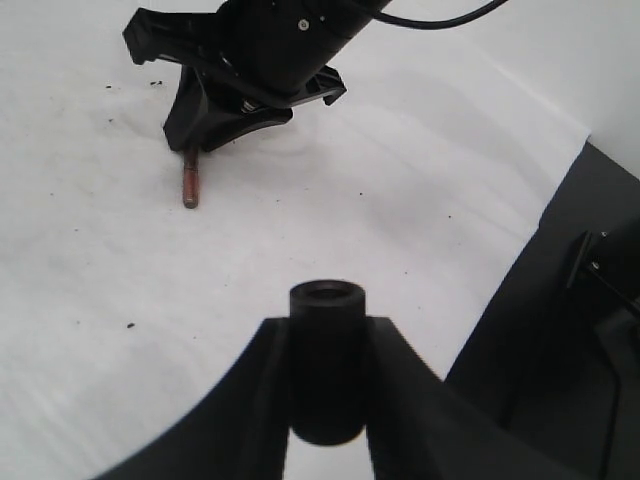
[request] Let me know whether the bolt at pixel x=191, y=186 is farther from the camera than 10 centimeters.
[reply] yes
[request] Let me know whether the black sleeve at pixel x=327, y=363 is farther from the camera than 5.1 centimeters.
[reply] yes
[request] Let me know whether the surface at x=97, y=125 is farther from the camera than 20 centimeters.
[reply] yes
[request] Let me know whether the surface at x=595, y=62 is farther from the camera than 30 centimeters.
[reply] yes
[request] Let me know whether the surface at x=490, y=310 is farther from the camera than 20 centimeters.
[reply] yes
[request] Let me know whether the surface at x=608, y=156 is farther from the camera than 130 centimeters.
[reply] no
